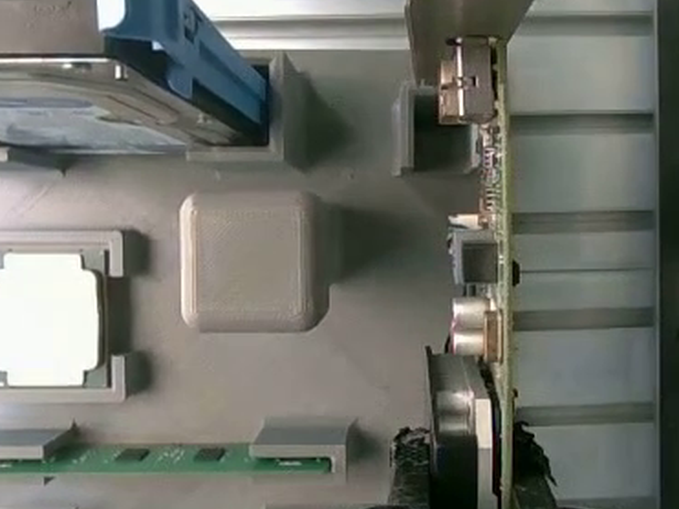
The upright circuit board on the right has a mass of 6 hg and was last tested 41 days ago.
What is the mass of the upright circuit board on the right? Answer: The upright circuit board on the right has a mass of 6 hg.
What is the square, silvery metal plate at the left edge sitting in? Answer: A grey holder
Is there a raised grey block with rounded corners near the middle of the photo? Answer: Yes, a raised grey block with rounded corners is near the middle.
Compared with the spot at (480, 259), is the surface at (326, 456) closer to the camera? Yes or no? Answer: No.
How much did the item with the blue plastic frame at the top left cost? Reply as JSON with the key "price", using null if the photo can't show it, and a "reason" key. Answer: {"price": null, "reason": "The photo doesn't show what it cost."}
